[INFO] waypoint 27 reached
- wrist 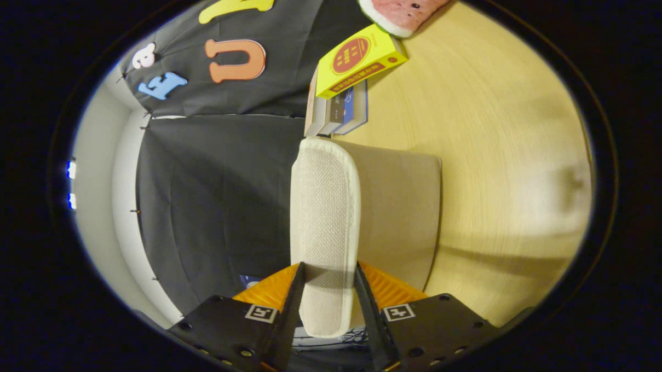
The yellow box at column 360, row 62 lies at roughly 275 mm from the camera.
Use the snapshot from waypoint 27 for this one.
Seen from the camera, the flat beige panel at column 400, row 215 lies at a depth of 171 mm.
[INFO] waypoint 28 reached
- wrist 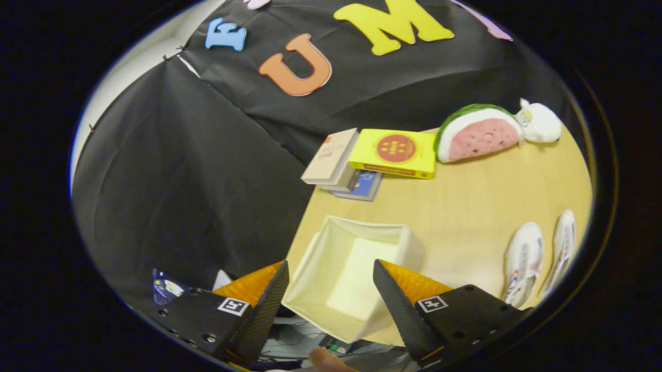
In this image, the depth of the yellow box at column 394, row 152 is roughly 511 mm.
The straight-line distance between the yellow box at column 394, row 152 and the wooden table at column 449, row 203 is 242 mm.
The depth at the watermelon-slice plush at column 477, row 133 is 322 mm.
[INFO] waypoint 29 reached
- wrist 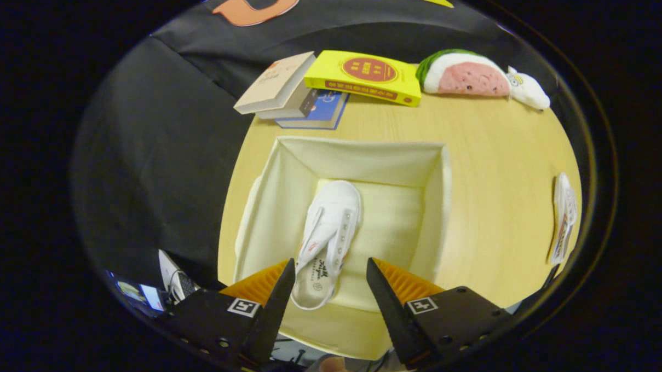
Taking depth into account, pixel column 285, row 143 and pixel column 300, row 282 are 255 mm apart.
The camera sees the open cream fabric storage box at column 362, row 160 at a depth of 197 mm.
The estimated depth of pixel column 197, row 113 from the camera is 534 mm.
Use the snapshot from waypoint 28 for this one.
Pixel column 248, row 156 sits 893 mm from the camera.
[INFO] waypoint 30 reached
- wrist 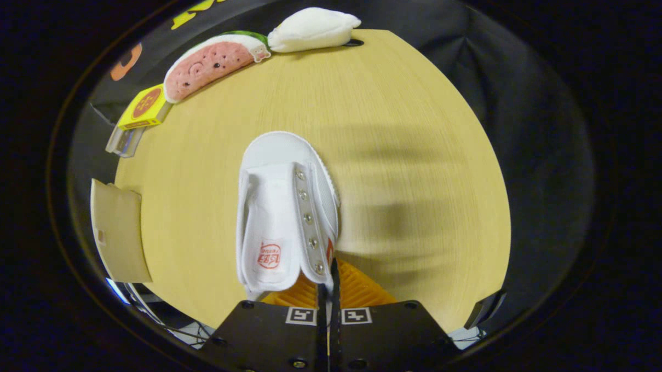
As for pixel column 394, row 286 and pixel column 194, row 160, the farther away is pixel column 194, row 160.
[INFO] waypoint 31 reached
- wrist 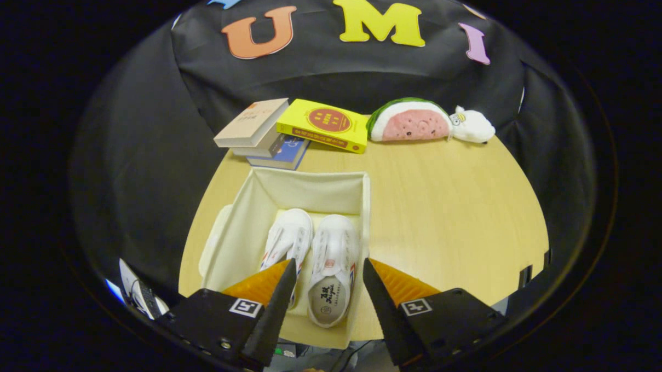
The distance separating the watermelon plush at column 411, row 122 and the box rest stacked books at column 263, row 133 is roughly 427 mm.
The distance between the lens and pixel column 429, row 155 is 478 mm.
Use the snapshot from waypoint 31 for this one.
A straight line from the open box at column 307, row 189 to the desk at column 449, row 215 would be 330 mm long.
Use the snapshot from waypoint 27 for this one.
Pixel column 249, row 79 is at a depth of 620 mm.
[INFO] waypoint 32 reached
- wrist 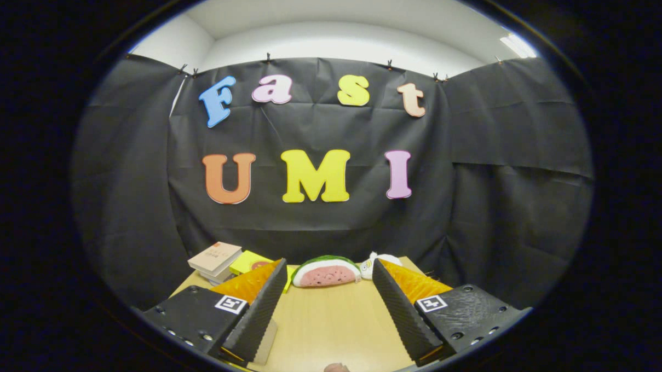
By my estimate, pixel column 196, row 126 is 800 mm from the camera.
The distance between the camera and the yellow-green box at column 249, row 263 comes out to 651 mm.
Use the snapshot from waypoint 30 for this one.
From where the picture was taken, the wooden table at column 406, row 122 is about 191 mm away.
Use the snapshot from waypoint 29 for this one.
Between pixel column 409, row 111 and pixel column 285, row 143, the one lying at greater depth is pixel column 409, row 111.
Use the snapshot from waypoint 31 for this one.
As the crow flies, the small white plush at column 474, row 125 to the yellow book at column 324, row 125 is 521 mm.
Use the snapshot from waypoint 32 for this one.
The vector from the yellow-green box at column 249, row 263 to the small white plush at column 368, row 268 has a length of 534 mm.
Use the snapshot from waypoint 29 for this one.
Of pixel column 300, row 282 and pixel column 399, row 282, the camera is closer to pixel column 399, row 282.
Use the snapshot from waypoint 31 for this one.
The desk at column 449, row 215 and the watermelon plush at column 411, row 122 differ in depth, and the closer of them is the desk.
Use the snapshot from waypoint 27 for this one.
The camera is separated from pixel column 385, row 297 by 79 mm.
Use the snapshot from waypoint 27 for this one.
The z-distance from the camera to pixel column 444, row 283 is 164 mm.
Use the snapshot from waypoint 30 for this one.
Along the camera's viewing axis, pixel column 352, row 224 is 162 mm out.
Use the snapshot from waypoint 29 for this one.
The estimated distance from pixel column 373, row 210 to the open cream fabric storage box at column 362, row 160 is 122 mm.
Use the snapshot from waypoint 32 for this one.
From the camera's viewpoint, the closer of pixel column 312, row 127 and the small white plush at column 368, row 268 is the small white plush at column 368, row 268.
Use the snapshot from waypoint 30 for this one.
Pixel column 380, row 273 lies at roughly 144 mm from the camera.
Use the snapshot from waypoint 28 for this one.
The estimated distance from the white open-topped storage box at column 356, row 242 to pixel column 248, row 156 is 774 mm.
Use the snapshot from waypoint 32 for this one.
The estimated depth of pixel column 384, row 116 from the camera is 967 mm.
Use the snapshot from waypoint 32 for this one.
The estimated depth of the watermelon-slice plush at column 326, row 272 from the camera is 636 mm.
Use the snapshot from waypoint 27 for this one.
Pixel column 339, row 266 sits 123 mm from the camera.
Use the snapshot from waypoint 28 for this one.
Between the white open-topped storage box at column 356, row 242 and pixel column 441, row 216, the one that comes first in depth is pixel column 441, row 216.
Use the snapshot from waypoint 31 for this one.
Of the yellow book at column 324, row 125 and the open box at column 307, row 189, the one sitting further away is the yellow book.
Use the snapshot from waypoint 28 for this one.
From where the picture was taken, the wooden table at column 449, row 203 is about 380 mm away.
